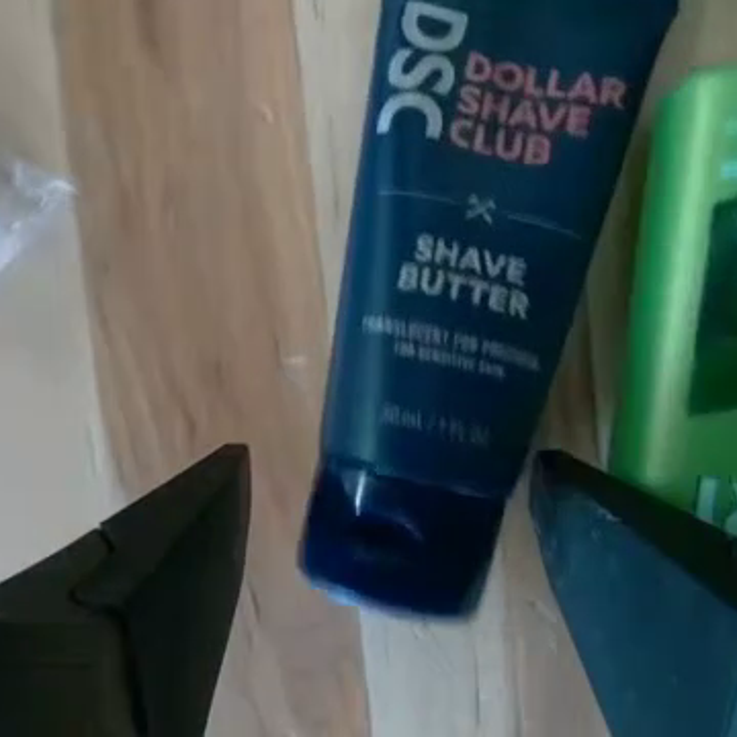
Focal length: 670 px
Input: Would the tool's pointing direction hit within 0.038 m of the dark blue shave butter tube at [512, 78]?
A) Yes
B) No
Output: B) No
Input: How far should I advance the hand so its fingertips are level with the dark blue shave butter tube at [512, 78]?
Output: 0.8 cm.
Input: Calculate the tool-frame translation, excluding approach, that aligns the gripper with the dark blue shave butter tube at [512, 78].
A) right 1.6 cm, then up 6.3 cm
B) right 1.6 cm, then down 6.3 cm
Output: A) right 1.6 cm, then up 6.3 cm
